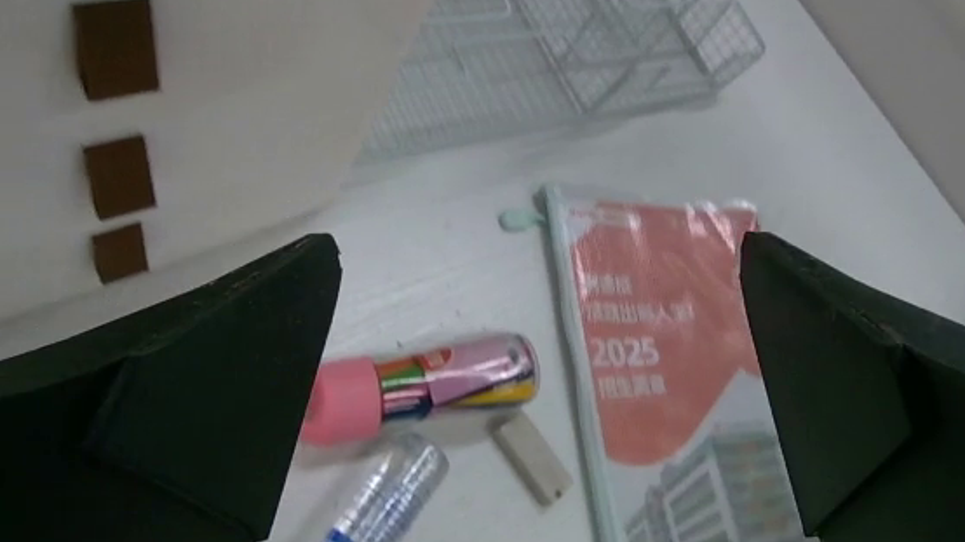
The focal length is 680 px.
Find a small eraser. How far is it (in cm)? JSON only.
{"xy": [539, 466], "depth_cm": 40.3}
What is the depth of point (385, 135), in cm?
47.8
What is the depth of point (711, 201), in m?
0.608
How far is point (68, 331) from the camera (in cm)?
33.2
